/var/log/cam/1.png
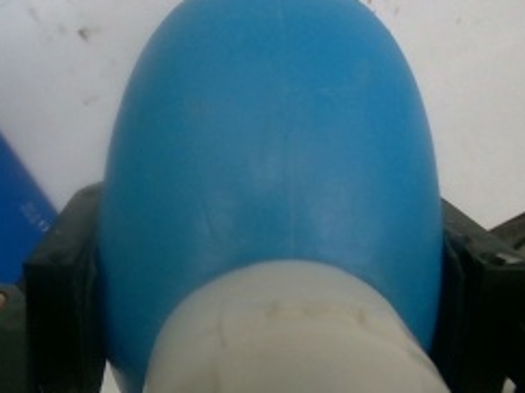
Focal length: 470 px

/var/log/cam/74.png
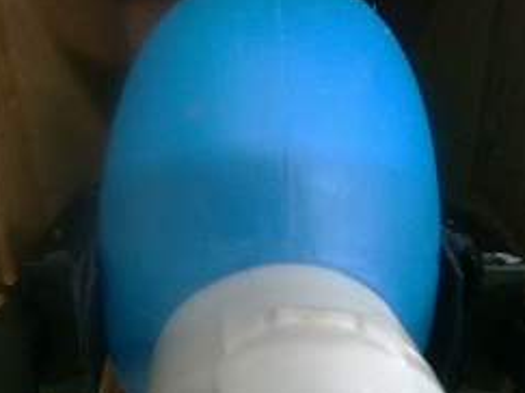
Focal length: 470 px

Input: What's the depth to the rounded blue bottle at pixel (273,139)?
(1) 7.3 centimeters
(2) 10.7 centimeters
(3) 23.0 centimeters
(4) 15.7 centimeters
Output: 1
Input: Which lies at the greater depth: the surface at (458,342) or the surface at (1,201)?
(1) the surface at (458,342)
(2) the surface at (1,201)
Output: 1
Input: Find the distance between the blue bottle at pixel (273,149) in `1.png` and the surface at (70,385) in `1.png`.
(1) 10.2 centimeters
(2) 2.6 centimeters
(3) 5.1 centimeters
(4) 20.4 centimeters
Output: 3
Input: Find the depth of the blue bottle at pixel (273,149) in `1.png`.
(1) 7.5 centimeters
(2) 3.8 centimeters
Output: 1
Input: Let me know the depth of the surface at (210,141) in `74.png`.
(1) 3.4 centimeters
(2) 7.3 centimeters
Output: 2
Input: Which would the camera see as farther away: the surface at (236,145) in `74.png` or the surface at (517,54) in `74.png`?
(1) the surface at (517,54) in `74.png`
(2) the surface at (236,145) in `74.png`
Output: 1
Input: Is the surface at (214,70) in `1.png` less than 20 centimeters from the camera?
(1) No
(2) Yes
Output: 2
